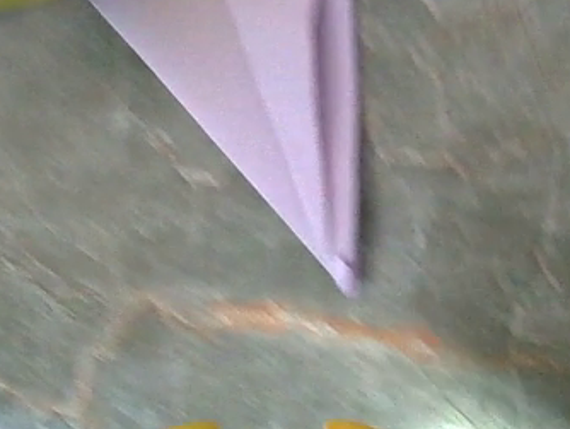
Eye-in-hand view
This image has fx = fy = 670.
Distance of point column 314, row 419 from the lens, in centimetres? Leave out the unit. 13.0
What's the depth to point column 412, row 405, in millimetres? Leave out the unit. 118
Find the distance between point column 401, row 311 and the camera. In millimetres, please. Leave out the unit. 117
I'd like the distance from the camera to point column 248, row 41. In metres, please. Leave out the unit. 0.131
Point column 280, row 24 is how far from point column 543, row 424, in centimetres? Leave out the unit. 8.3
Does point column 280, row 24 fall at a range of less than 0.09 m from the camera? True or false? False.
